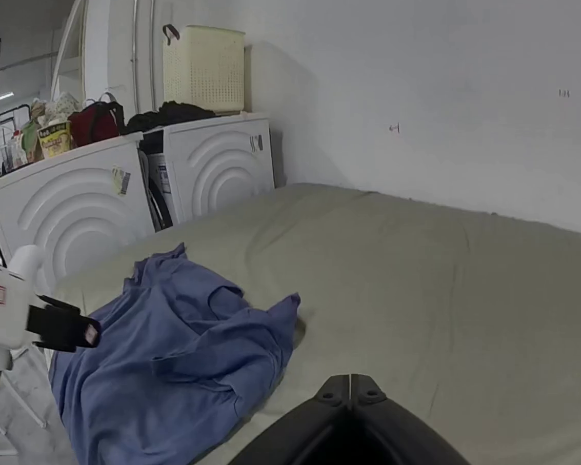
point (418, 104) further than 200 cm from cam Nope.
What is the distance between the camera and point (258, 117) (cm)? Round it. About 131 cm.
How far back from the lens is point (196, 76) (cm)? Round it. About 126 cm.
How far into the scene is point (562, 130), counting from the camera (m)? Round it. About 0.63 m.
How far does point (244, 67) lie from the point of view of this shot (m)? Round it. About 1.54 m.
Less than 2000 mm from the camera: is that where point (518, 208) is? Yep.
